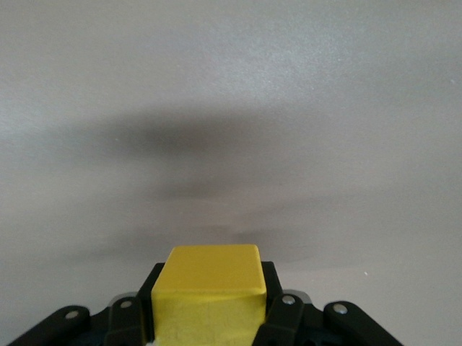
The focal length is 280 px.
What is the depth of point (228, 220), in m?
0.204
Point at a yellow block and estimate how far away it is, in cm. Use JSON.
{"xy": [209, 288], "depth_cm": 11.8}
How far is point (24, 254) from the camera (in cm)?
21.1
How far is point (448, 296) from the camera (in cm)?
22.1
